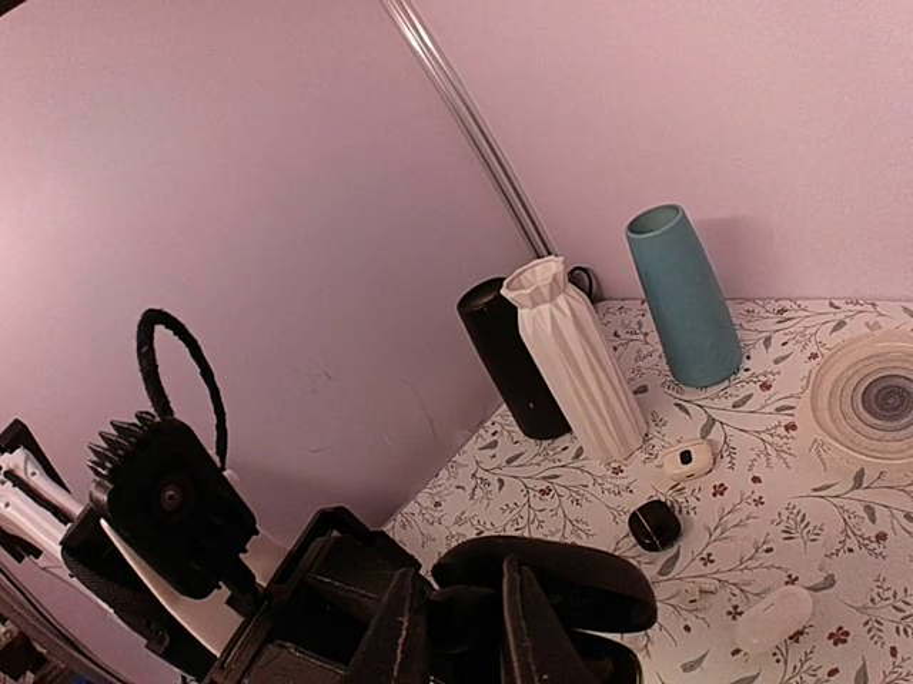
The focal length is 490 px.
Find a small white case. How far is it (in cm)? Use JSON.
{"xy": [686, 459], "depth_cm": 45.2}
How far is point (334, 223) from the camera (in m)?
0.67
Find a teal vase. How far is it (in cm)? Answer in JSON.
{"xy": [699, 338], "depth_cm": 50.7}
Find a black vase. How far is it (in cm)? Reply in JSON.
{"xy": [490, 317], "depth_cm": 55.8}
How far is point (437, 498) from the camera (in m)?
0.65
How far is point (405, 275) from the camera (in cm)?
74.4
